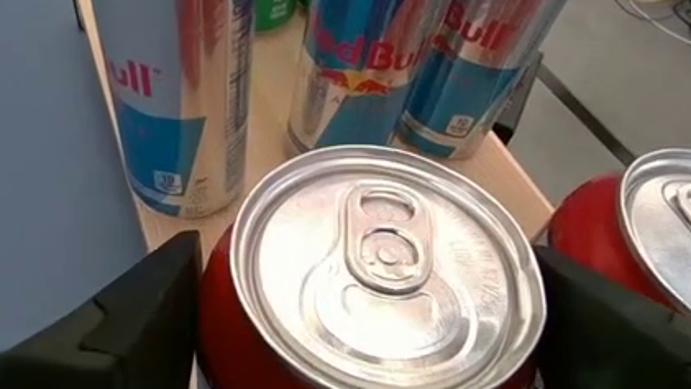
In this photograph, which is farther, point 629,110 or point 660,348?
point 629,110

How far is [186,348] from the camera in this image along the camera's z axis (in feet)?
0.297

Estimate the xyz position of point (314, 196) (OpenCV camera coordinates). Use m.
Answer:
(-0.006, 0.000, 0.095)

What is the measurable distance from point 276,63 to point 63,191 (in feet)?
0.436

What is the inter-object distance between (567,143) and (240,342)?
1708 millimetres

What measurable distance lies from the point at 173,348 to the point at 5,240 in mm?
207

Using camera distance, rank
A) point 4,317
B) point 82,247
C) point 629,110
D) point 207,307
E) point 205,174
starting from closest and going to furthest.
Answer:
point 207,307
point 205,174
point 4,317
point 82,247
point 629,110

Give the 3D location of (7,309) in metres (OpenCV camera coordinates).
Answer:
(-0.146, 0.050, 0.224)

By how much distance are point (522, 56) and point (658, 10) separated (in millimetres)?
2434

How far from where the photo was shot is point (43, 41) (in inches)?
12.97

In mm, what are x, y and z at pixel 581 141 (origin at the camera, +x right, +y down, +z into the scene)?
(723, -163, 1657)

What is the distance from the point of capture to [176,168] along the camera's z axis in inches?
7.43

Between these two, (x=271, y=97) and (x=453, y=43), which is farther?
(x=271, y=97)

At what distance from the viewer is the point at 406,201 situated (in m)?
0.096

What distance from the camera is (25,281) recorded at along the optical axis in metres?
0.234

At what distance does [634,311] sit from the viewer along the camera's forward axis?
0.080 m

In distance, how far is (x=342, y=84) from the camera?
0.206 m

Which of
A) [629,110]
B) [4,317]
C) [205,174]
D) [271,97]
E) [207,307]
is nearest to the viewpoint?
[207,307]

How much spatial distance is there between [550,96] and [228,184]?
1751 millimetres

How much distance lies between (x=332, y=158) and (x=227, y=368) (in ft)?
0.136

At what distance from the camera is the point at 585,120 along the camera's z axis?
1730mm

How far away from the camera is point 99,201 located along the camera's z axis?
268 mm

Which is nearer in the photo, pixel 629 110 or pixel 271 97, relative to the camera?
pixel 271 97
